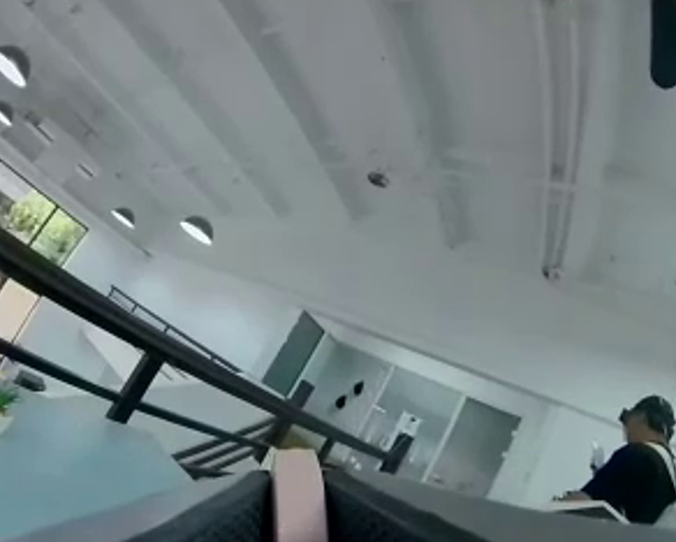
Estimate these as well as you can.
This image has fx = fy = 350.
In the depth comparison of pixel (x=304, y=42) and pixel (x=70, y=411), the closer one is pixel (x=70, y=411).
Between pixel (x=339, y=128) and pixel (x=299, y=154), the object deeper in the scene is pixel (x=299, y=154).
The camera sees pixel (x=496, y=239) at a depth of 3.9 m.
The z-distance from the camera to pixel (x=452, y=269) is 4.5 m.
Pixel (x=417, y=209) is at a depth of 4.4 m.
